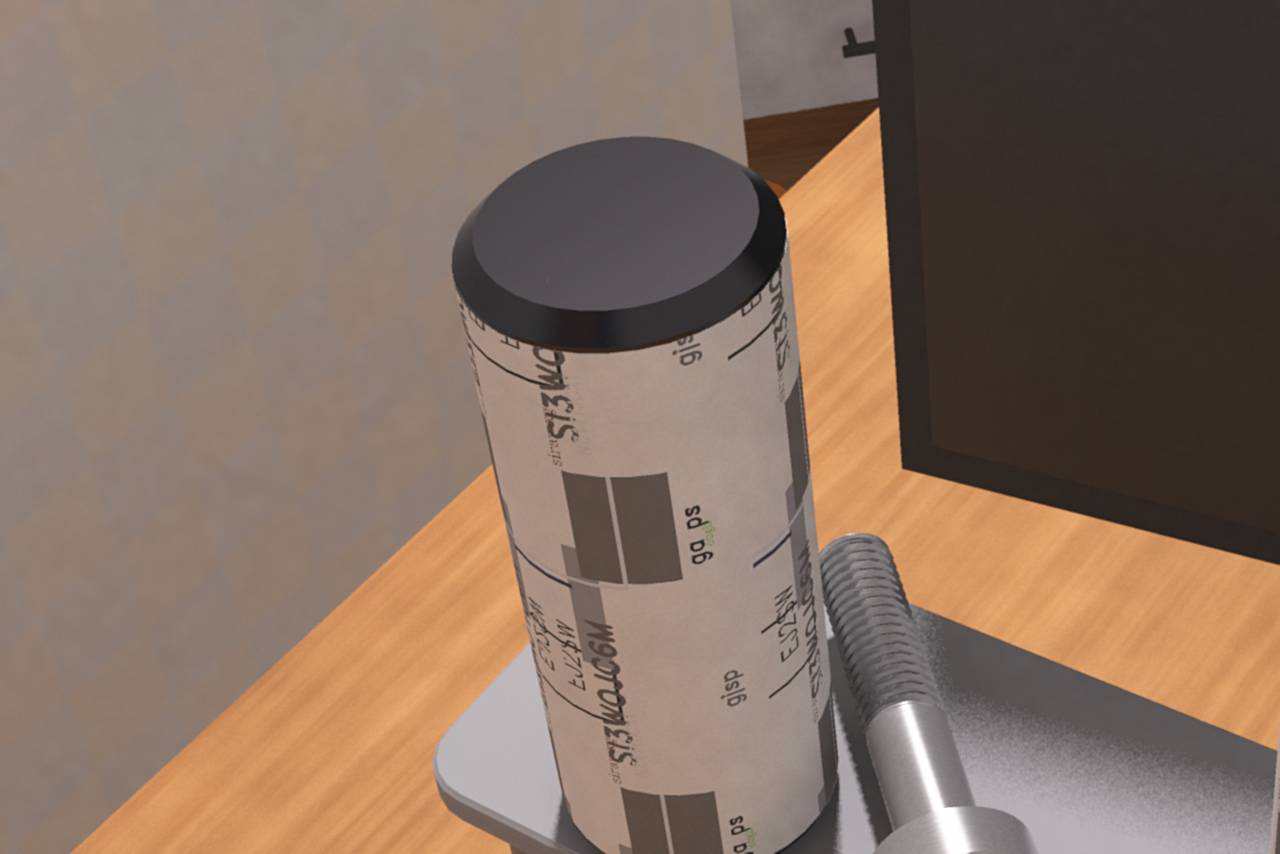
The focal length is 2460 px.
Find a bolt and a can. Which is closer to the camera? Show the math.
Bolt: pixel (905, 711), depth ≈ 44.8 cm
Can: pixel (656, 490), depth ≈ 38.5 cm
Comparison: 38.5 < 44.8
Answer: can
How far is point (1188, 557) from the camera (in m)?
0.727
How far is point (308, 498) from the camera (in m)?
1.143
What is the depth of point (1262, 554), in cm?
57.8
